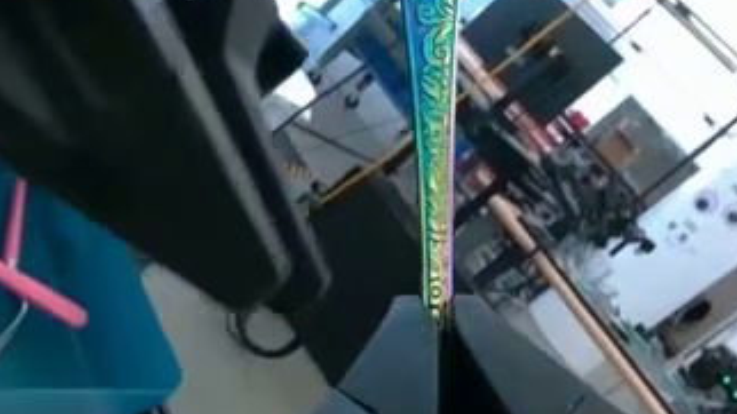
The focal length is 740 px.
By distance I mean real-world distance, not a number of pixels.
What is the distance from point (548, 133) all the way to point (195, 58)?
10.454 ft

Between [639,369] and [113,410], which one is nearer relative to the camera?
[113,410]

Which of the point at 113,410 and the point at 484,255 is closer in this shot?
the point at 113,410

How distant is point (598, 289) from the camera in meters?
2.94

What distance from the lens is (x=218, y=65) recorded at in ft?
0.50

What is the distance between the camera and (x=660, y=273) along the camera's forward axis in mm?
3807

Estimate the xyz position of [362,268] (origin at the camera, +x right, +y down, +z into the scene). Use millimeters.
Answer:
(-19, 207, 2500)

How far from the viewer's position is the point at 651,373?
2.54m

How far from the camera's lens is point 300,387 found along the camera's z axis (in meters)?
2.42

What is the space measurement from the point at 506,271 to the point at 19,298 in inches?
102.20

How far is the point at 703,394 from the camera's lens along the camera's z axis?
2.79m

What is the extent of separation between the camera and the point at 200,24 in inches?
6.20

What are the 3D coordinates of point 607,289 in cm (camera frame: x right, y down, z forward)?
(100.2, 34.4, 308.7)

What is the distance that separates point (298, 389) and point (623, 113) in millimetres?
2444

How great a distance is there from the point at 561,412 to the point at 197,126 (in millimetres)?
72

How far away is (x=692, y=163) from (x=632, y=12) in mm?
1022

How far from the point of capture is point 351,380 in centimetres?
7.6

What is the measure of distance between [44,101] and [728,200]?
4071 millimetres

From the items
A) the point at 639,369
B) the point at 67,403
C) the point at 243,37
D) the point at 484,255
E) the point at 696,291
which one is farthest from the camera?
the point at 696,291

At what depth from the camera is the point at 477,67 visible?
9.968ft

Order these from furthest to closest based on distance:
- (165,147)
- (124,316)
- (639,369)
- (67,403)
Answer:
(639,369), (124,316), (67,403), (165,147)

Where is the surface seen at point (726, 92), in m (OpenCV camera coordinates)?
(1.927, -0.616, 3.931)
